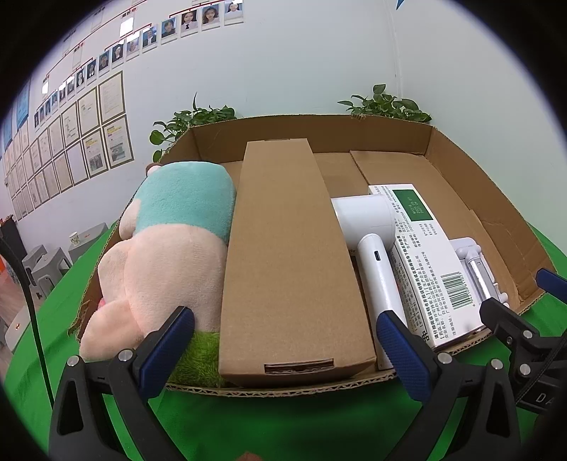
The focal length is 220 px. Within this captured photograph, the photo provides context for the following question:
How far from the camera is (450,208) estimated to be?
0.844 feet

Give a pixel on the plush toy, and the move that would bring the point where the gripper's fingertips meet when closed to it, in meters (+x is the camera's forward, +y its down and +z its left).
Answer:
(166, 248), offset (-0.014, -0.032, 0.071)

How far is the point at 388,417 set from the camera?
4.21 inches

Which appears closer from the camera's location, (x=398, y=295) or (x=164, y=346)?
(x=164, y=346)

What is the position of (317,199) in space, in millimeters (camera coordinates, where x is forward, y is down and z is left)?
(172, -36, -26)

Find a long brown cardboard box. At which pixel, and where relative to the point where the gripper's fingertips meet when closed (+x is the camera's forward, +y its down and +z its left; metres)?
[287,255], offset (0.004, -0.028, -0.001)

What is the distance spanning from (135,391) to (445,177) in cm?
46.5

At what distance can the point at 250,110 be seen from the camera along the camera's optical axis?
100.6 centimetres

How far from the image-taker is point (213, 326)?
0.118m

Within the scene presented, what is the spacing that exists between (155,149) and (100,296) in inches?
51.60

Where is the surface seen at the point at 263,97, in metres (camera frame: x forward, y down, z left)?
(0.970, -0.780, 0.116)

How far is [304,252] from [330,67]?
4.054 ft

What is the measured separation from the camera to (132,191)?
120.7 centimetres

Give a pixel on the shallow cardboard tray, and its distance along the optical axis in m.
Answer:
[460, 170], 0.267 m

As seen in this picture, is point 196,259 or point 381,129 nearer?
point 196,259

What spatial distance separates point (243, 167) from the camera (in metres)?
0.208

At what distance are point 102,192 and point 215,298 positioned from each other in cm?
176.4

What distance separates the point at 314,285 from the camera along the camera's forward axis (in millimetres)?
121

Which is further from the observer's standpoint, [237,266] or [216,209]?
[216,209]

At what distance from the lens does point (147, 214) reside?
0.132 metres
